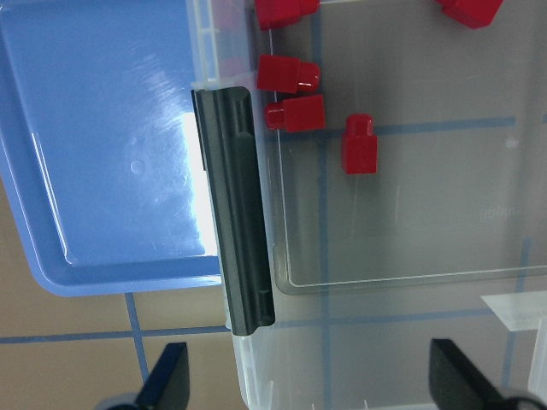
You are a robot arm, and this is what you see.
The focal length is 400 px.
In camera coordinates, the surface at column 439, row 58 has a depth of 394 millimeters.
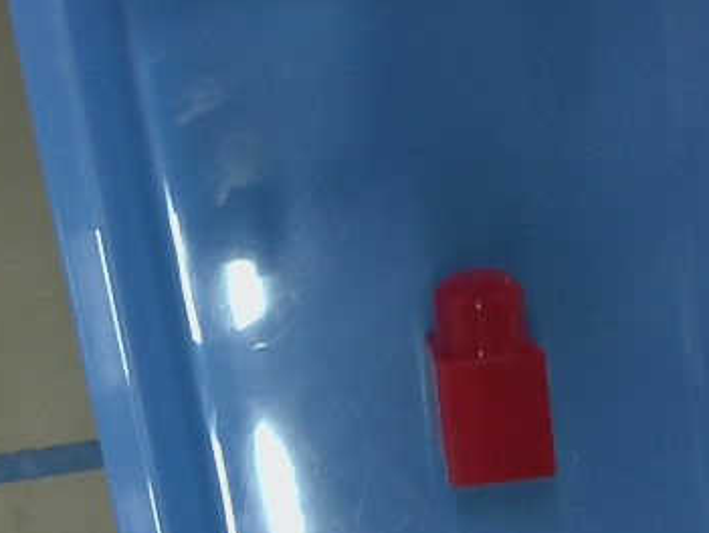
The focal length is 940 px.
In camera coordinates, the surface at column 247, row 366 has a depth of 288 millimeters.
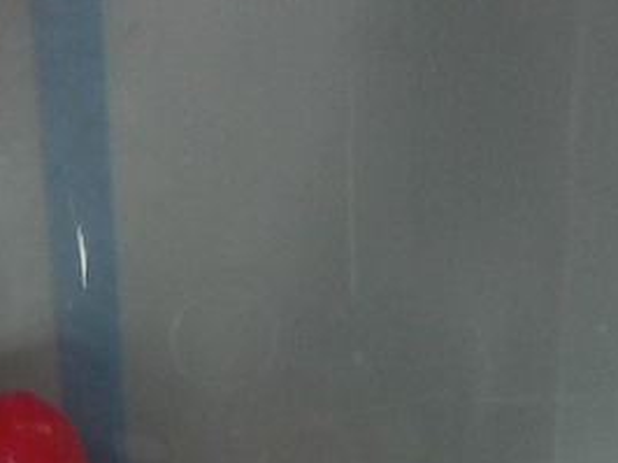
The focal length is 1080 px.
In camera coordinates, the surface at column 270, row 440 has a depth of 170 millimeters.
